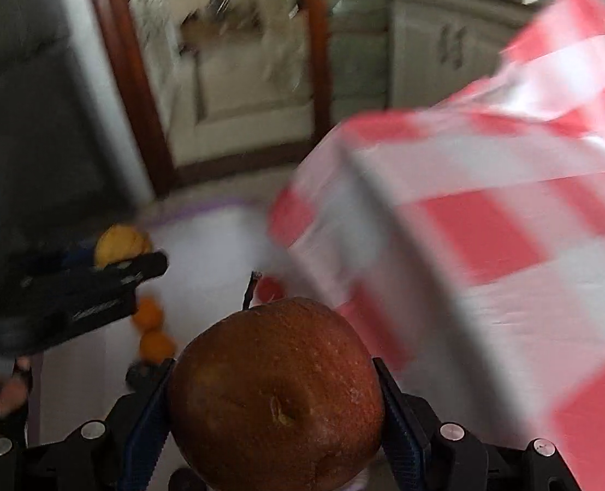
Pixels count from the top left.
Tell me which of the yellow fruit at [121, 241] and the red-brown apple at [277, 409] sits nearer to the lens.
The red-brown apple.
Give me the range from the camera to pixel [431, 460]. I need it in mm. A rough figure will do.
About 64 mm.
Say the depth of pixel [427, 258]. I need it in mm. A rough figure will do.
About 138 mm.
